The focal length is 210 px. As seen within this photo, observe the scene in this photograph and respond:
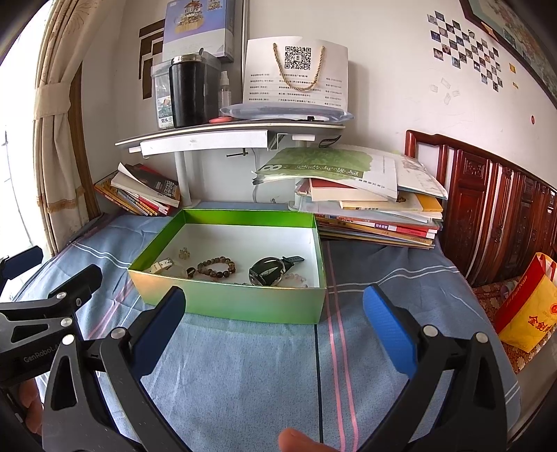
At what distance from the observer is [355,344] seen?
229 millimetres

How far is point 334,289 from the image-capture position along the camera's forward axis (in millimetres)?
325

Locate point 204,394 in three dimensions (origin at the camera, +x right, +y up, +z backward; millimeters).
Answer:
(-79, -189, -175)

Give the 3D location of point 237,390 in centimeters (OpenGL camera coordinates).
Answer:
(-4.2, -18.3, -18.4)

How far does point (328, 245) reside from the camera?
421 millimetres

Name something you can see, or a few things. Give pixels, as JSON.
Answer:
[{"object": "pale pink bead bracelet", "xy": [296, 279]}, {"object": "carved wooden headboard", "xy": [494, 216]}]

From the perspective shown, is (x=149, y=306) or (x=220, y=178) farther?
(x=220, y=178)

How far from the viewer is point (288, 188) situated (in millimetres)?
647

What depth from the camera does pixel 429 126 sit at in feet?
1.60

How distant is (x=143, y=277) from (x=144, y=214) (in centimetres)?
38.0

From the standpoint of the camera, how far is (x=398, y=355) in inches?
2.37

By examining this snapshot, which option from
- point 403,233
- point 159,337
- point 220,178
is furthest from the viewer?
point 220,178

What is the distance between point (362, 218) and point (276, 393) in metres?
0.33

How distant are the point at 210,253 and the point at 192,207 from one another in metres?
0.27

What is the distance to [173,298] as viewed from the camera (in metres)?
0.08

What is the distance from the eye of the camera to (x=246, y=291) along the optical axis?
0.24 m

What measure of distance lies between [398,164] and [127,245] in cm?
64.9

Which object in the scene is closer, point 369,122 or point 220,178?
point 369,122
